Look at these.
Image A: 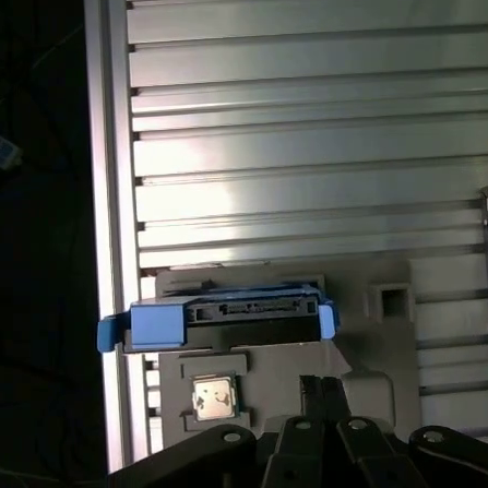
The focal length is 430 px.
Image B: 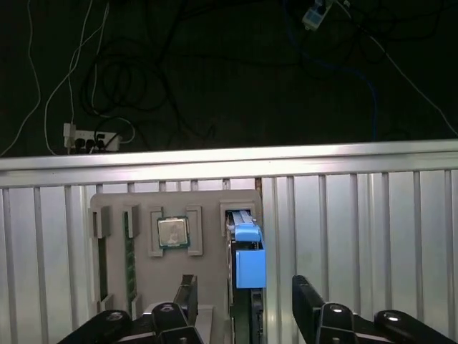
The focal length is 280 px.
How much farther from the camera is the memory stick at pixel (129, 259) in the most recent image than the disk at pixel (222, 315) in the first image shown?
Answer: 4.4 in
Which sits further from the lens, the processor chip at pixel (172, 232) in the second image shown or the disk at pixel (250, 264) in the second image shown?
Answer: the processor chip
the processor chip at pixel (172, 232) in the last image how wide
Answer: about 1.4 in
